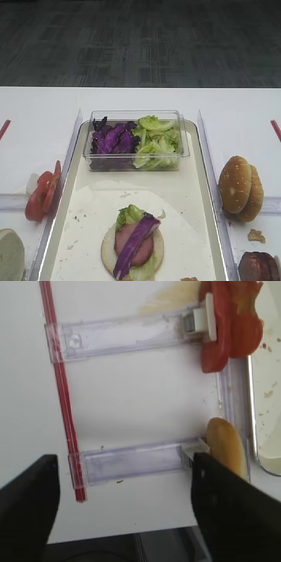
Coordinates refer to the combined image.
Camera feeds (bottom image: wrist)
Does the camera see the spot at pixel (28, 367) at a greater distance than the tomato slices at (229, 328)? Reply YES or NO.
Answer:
YES
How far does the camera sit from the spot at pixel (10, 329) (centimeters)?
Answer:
The camera is 27.5 centimeters from the spot at pixel (10, 329).
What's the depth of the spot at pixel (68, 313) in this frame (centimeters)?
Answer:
Maybe 27.6 centimeters.
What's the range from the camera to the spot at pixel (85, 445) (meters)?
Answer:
Looks like 0.306 meters.
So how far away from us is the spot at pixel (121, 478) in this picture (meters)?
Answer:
Roughly 0.317 meters from the viewpoint.
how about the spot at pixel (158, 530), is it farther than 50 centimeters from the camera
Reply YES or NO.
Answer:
NO
